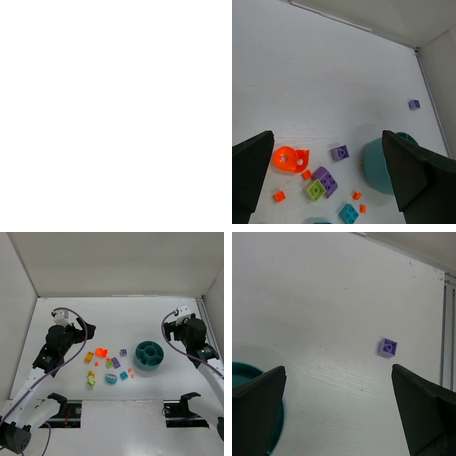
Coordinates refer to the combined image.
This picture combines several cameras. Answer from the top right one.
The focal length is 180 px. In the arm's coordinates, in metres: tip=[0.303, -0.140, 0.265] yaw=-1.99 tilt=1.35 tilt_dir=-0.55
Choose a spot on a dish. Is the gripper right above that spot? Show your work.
Dish: at (376, 163)
Where the gripper would land: (263, 169)
Error right in the image ≈ 0.227 m
Error up in the image ≈ 0.020 m
Image right, in the arm's axes = (cos(yaw), sin(yaw)) = (cos(-1.99), sin(-1.99)) = (-0.407, -0.913)
Image up, in the arm's axes = (-sin(yaw), cos(yaw)) = (0.913, -0.407)
Move = error right · image right + error up · image up = 0.227 · (-0.407, -0.913) + 0.020 · (0.913, -0.407) = (-0.074, -0.215) m
New position = tip + move = (0.303, -0.140) + (-0.074, -0.215) = (0.229, -0.355) m
Length of the move = √((-0.074)² + (-0.215)²) = 0.227 m
Lined up (within 0.02 m)? 0.227 ≥ 0.02, so no
